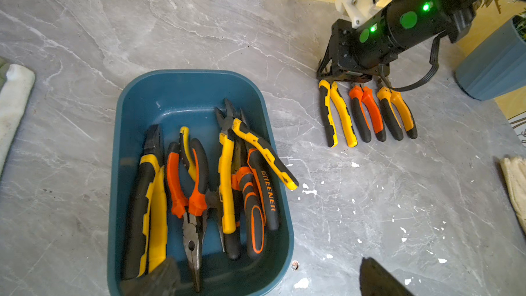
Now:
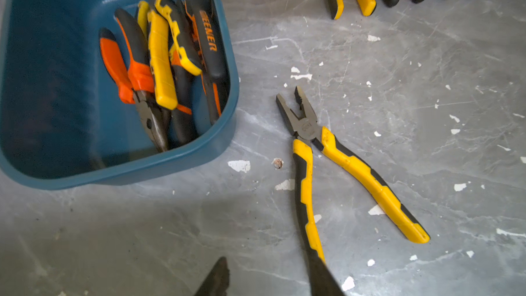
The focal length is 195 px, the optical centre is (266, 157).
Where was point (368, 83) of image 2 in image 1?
[353, 200]
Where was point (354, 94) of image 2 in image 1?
[344, 208]
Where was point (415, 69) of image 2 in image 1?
[380, 191]
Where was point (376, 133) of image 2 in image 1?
[359, 240]
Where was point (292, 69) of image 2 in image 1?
[303, 185]
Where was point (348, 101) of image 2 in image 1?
[341, 214]
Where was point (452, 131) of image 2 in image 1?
[402, 240]
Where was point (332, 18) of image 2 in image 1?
[329, 146]
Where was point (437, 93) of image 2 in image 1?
[393, 210]
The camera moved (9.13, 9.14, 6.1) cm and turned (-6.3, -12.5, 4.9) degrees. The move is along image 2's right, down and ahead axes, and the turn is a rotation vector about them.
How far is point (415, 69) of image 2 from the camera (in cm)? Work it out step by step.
Match in image 1: (380, 191)
Lens distortion: small, but non-square pixels can throw off triangulation
Depth by eye: about 21.5 cm
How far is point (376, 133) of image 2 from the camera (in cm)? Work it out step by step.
Match in image 1: (359, 240)
Lens distortion: small, but non-square pixels can throw off triangulation
Depth by eye: about 19.6 cm
